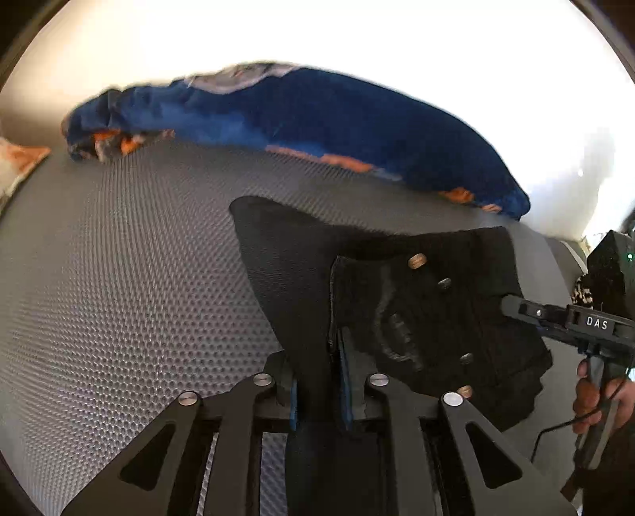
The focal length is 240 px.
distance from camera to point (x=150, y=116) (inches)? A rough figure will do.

7

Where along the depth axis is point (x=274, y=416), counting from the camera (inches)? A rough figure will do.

3

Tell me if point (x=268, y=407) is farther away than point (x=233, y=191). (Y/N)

N

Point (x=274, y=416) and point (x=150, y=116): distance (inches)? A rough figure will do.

11

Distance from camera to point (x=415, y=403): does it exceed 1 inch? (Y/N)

Y

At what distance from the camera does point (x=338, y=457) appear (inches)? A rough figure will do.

4

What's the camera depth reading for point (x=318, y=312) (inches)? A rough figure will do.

5

